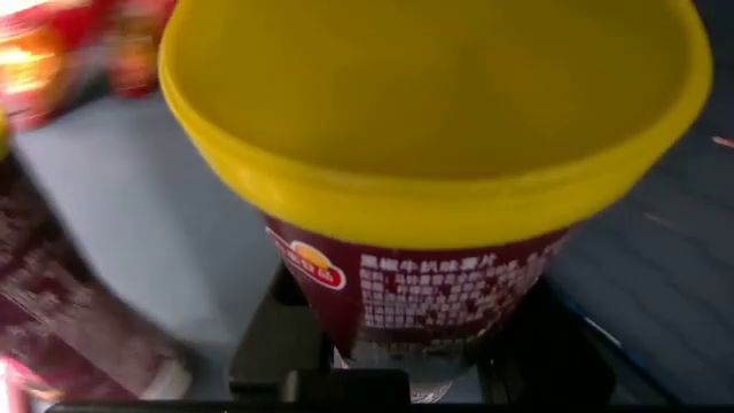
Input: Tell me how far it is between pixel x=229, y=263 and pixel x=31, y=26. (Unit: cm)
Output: ~35.4 cm
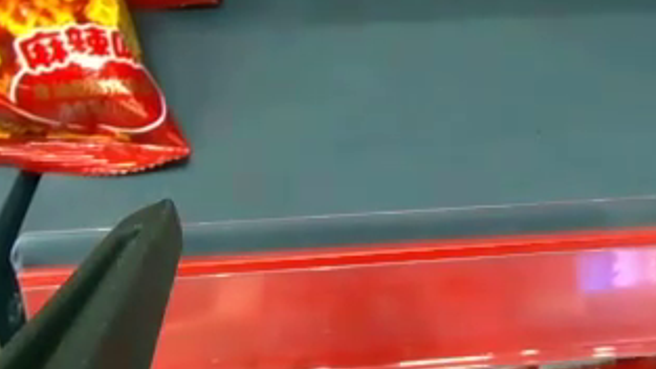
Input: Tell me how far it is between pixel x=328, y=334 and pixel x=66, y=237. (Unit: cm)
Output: ~7.9 cm
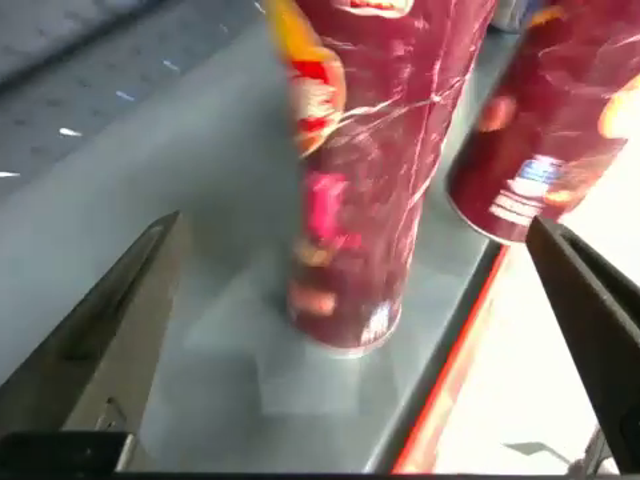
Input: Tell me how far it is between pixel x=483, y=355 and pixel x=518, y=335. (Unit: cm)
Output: ~3.1 cm
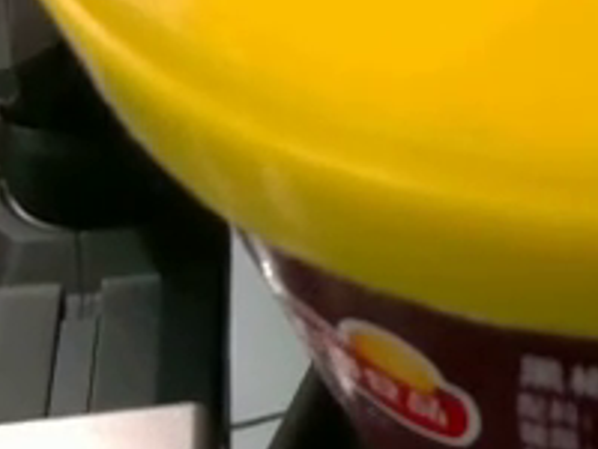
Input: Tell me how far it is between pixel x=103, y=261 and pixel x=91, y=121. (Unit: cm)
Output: ~8.3 cm
